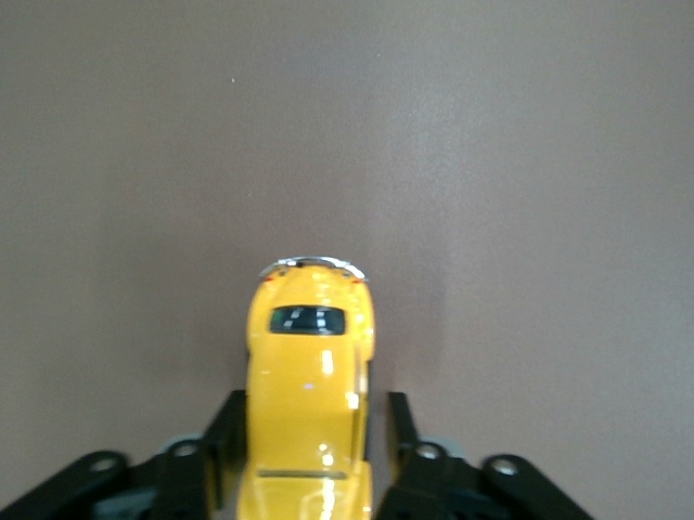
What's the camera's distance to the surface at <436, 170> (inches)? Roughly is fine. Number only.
7
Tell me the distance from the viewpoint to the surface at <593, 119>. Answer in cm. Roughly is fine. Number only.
18
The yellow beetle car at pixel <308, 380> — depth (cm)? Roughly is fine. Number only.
13
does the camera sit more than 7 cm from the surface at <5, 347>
Yes.
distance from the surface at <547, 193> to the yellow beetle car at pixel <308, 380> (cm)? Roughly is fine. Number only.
13
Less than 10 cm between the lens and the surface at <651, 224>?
No.
